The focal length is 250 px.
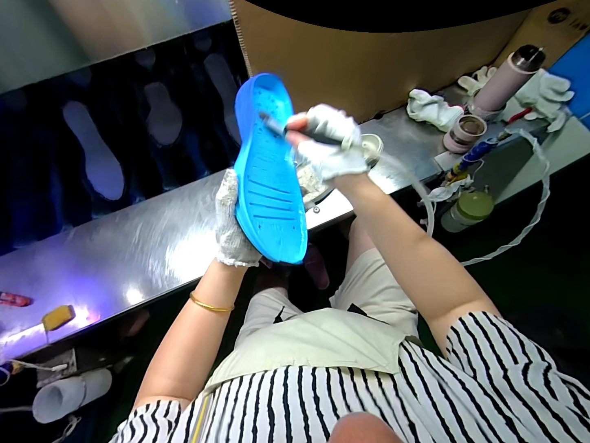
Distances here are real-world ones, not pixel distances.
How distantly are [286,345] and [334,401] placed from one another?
0.08m

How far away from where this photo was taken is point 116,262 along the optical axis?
58.9 cm

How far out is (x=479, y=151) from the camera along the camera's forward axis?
1.711 feet

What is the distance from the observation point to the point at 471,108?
640mm

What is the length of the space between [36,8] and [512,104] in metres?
1.12

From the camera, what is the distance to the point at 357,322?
30.9 centimetres

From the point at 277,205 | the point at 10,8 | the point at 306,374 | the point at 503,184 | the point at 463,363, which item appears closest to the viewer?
the point at 306,374

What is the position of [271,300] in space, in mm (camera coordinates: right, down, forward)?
(-63, 217, 694)

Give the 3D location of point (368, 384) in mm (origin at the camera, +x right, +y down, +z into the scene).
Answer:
(64, 142, 220)

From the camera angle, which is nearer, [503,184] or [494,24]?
[494,24]

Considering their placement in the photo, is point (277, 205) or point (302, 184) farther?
point (302, 184)

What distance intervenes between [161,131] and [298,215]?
0.48m

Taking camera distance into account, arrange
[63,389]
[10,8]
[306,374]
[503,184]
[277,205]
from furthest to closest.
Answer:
[503,184]
[63,389]
[10,8]
[277,205]
[306,374]

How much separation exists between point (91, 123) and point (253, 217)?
660 millimetres

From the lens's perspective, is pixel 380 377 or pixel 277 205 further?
pixel 277 205

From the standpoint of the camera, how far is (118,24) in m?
0.60

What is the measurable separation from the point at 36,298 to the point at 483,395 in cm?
81.8

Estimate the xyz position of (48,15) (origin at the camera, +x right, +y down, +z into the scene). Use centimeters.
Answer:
(-52.6, -43.9, 53.8)

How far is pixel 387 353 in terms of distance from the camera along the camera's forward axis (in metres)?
0.24

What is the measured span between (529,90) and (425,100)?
329 mm

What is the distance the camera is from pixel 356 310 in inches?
17.13

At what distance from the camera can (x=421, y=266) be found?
305 millimetres

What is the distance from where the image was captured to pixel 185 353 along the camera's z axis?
30.8cm
